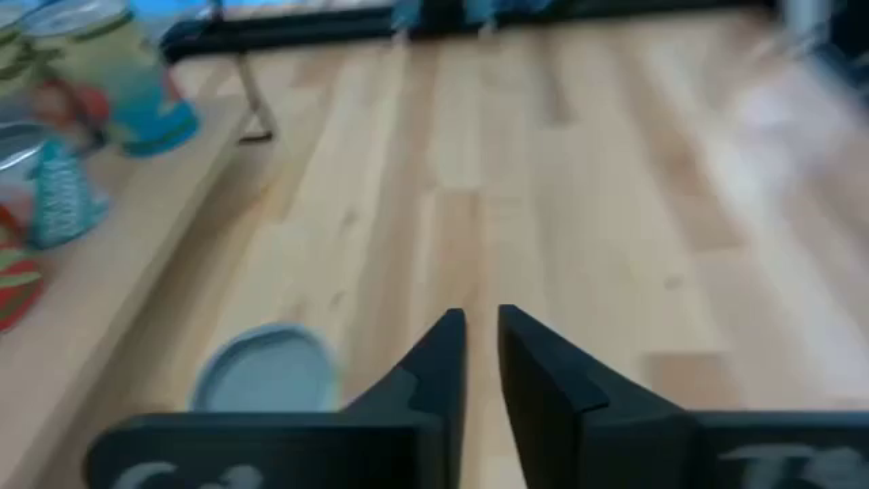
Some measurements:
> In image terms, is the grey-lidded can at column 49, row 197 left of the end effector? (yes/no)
yes
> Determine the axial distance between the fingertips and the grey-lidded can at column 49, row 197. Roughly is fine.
approx. 17 cm
